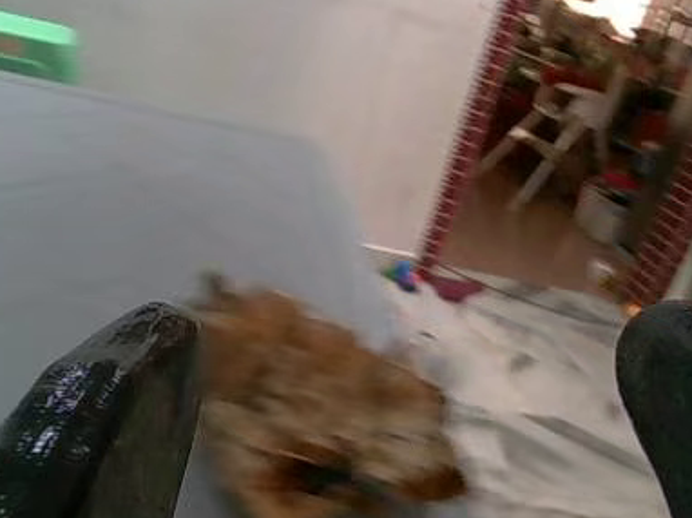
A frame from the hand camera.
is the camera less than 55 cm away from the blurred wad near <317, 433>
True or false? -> True
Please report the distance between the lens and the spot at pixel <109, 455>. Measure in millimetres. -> It's about 66 mm away.
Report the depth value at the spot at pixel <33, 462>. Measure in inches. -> Looks like 2.5 in.
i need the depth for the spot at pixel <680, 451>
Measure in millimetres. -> Around 84 mm.
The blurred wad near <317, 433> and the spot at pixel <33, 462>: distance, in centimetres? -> About 20.3 cm, straight-line.
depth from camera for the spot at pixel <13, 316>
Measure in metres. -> Close to 0.348 m.
